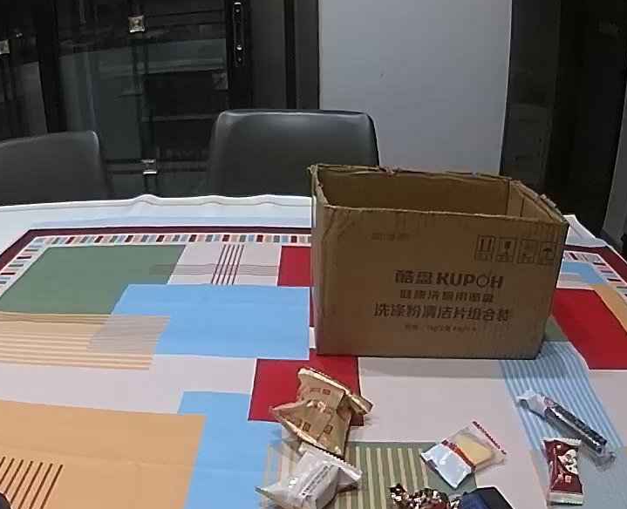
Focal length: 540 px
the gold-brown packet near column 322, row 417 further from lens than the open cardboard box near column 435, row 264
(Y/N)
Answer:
N
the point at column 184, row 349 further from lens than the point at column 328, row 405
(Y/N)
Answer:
Y
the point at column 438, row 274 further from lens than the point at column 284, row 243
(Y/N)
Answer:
N
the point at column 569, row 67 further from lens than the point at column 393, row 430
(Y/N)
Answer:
Y
